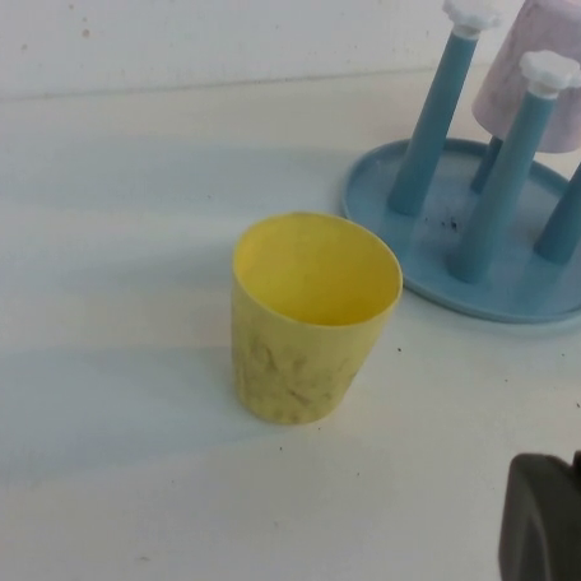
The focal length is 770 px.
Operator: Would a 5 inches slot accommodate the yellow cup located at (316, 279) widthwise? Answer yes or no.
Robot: Yes.
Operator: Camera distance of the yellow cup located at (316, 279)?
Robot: That's 405 millimeters.
